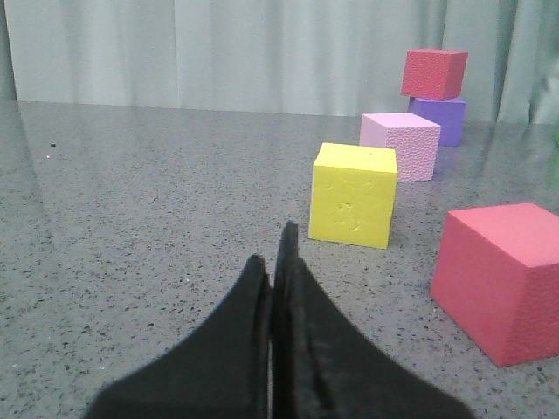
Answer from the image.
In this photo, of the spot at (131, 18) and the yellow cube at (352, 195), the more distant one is the spot at (131, 18).
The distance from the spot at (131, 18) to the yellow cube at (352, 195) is 23 inches.
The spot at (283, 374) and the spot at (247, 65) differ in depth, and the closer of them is the spot at (283, 374).
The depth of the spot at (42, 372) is 8 inches.
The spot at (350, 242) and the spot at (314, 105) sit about 18 inches from each other.
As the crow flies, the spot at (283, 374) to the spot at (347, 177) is 9 inches.
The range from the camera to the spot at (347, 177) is 12 inches.
